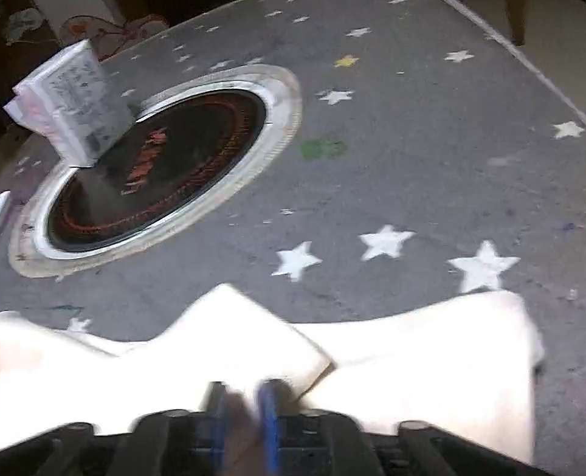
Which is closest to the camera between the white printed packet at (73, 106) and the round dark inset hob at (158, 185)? the round dark inset hob
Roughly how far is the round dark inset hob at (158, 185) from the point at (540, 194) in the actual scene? 27.5 centimeters
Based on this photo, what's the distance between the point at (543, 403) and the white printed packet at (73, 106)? 45.7 centimeters
